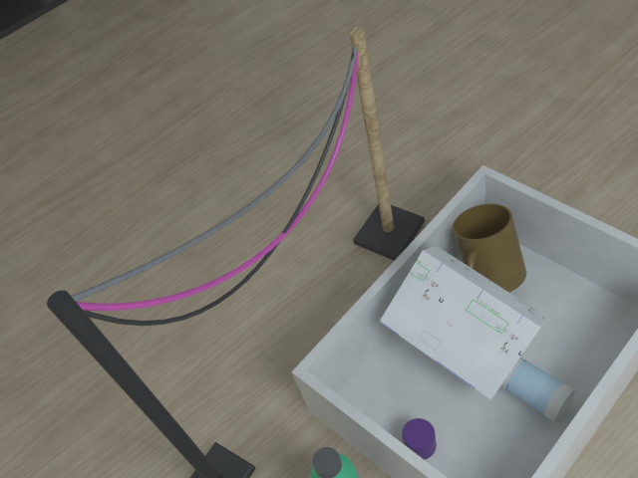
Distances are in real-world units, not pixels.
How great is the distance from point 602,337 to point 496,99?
1.589ft

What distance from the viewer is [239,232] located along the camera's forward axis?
46.14 inches

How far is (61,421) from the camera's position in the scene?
1020mm

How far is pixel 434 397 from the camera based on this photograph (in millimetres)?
941

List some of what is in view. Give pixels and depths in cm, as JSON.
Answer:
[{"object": "bottle", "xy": [538, 389], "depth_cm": 87.6}, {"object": "cylinder", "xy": [420, 437], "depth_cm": 87.3}]

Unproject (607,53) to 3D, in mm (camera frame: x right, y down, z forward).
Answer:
(511, -329, 1270)

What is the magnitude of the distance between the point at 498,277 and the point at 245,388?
1.247ft

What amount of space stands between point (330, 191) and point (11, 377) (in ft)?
1.875

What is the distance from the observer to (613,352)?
93.5 cm

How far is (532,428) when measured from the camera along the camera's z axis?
89.4 centimetres

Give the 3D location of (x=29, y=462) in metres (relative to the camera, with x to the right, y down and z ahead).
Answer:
(-0.399, 0.309, 0.991)

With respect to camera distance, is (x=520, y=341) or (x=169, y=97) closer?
(x=520, y=341)

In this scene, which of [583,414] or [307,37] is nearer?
[583,414]

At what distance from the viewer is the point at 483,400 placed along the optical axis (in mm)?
926

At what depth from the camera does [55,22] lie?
5.395 feet

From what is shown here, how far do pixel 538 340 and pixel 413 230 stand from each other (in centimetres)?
24.9

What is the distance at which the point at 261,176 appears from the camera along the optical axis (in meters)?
1.238

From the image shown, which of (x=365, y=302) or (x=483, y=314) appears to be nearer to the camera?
(x=483, y=314)
